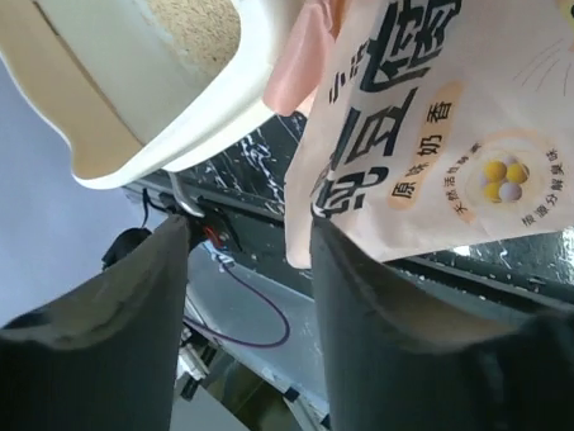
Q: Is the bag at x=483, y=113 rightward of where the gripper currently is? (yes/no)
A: yes
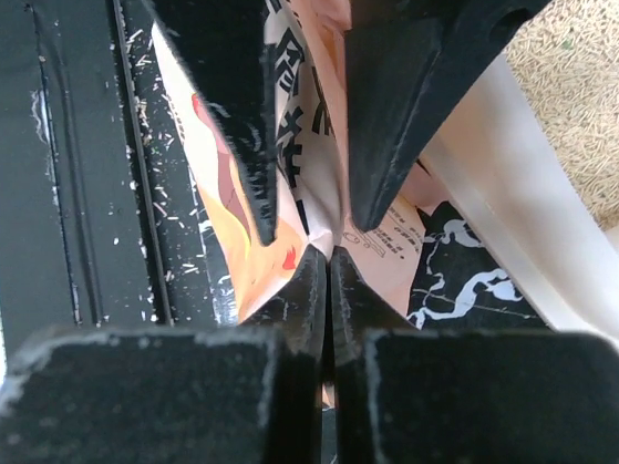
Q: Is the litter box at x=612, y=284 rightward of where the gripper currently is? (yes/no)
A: yes
